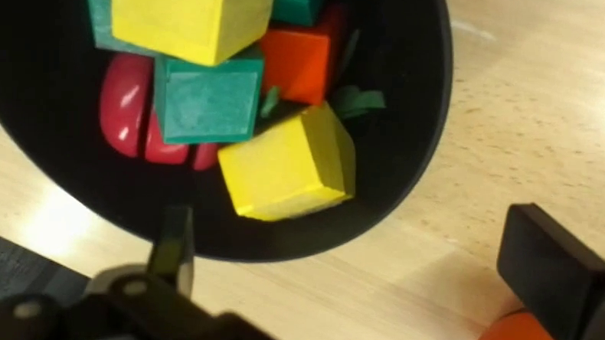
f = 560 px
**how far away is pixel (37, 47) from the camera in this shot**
22.2cm.

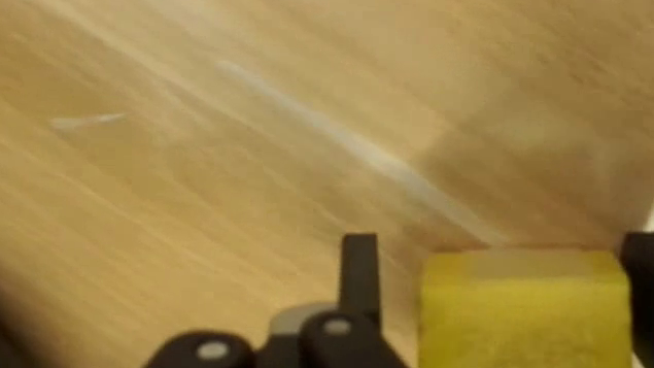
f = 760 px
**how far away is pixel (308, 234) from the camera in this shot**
17.4cm.

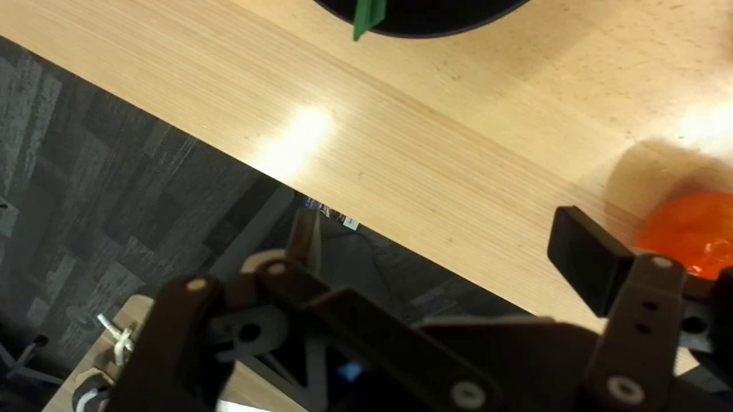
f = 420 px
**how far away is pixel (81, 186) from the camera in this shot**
181.3cm.

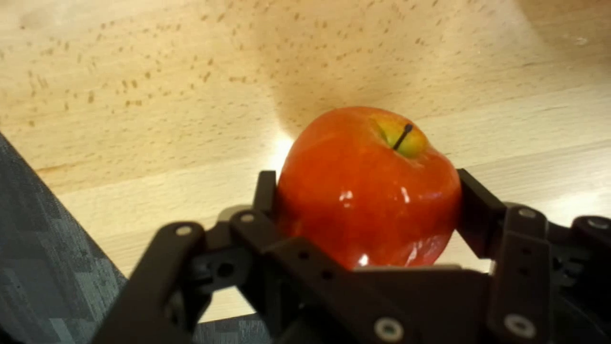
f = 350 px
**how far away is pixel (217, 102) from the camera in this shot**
18.8cm.

